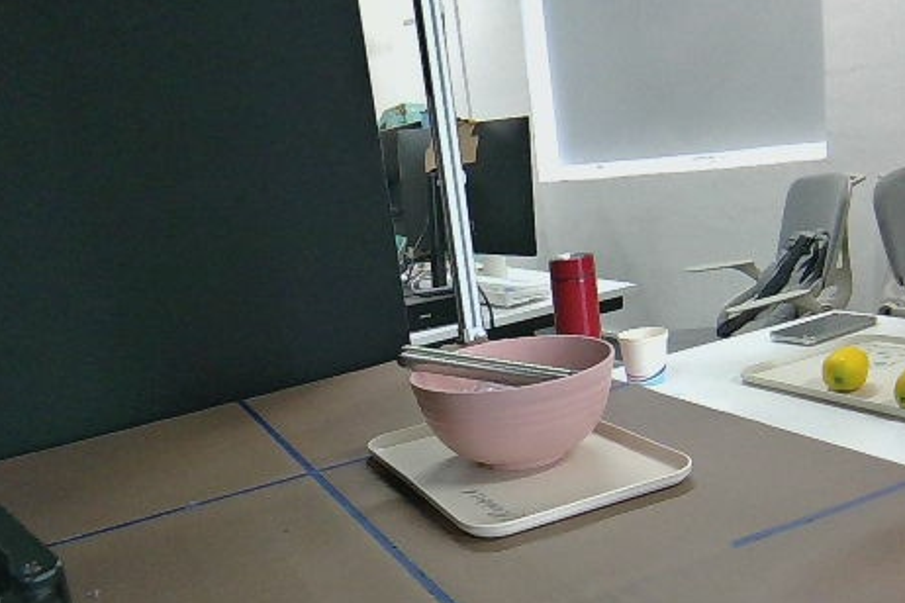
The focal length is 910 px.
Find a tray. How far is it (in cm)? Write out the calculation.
Position in the image: (614, 466)
Edge pixels: (409, 481), (687, 475)
Span in pixels = sqrt((687 - 409)^2 + (481 - 475)^2) = 278 px
Actual span ≈ 25.6 cm
Depth = focal length * actual span / span in pixels = 910 * 25.6 / 278 = 83.8 cm
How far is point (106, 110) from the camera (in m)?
1.238
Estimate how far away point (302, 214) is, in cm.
135.9
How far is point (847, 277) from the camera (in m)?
2.419
